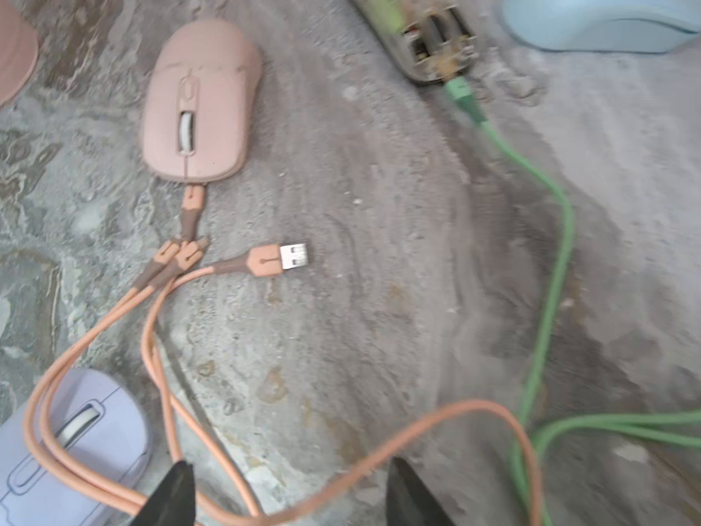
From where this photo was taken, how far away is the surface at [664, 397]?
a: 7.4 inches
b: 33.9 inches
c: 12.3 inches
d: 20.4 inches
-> a
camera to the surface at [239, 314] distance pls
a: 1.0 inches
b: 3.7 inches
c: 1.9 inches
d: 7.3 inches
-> d
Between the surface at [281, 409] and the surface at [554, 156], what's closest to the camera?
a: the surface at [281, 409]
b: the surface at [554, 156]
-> a
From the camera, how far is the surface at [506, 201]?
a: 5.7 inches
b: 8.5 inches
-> b
